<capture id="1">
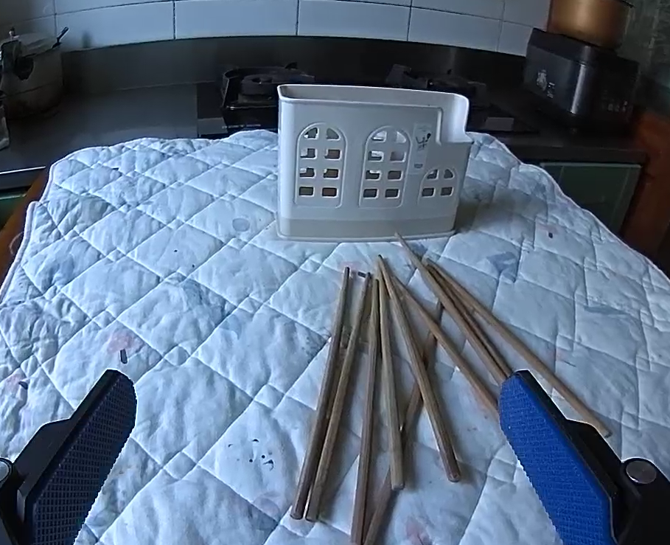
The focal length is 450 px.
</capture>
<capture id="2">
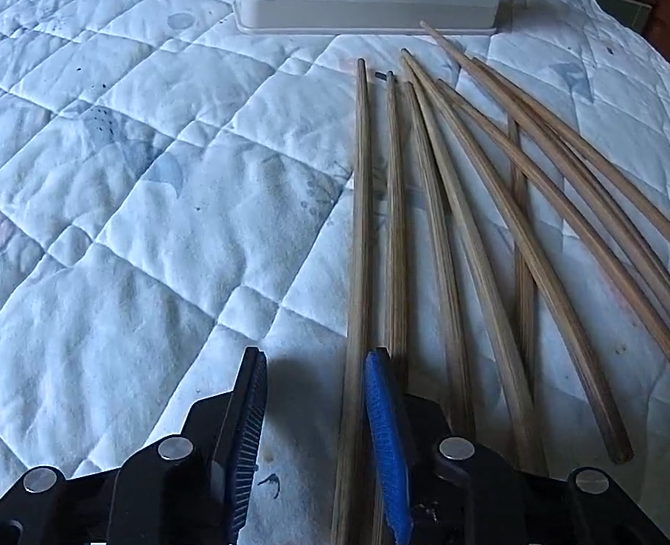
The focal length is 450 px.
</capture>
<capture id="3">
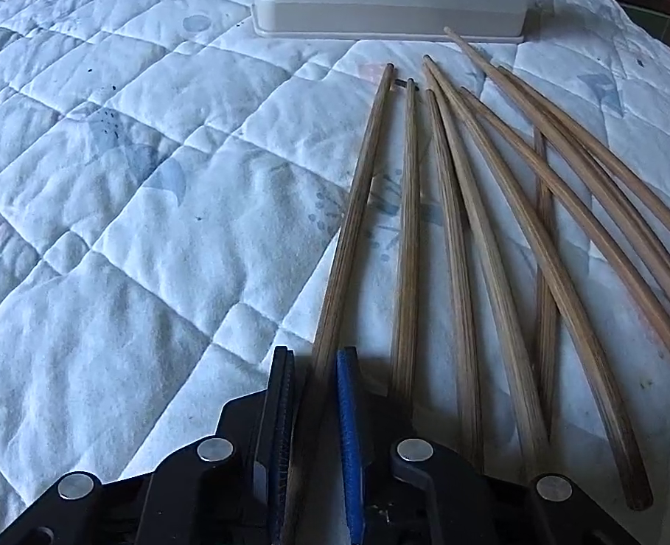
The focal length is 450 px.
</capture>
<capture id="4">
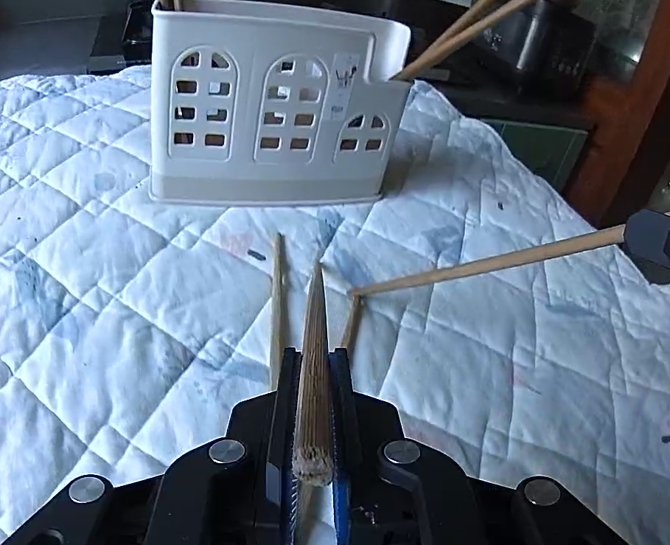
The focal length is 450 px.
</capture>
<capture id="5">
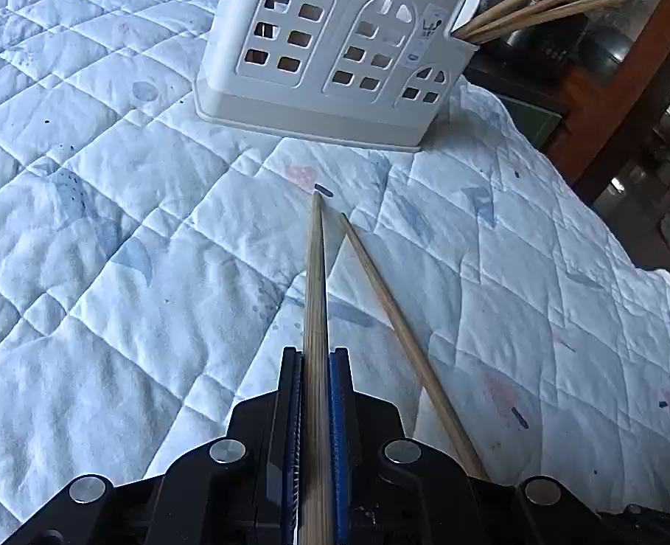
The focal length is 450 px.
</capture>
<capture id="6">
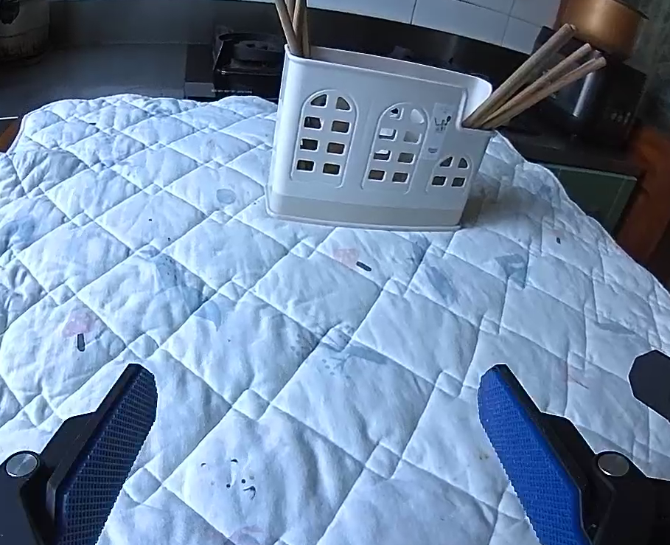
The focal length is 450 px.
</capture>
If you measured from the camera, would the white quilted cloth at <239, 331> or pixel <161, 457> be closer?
pixel <161, 457>
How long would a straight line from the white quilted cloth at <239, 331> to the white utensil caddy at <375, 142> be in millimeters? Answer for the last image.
189
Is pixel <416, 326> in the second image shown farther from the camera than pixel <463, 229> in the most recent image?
No.
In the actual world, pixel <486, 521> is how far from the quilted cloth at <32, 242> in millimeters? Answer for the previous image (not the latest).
203
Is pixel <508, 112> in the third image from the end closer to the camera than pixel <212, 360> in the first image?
No.
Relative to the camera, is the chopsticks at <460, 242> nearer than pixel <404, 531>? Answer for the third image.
No.
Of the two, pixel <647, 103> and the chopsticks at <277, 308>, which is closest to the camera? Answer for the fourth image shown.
chopsticks at <277, 308>
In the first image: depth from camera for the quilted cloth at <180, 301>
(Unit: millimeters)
361
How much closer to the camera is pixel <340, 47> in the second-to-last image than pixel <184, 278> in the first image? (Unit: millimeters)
122
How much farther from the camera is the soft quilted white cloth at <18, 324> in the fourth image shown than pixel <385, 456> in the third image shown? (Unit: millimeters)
129
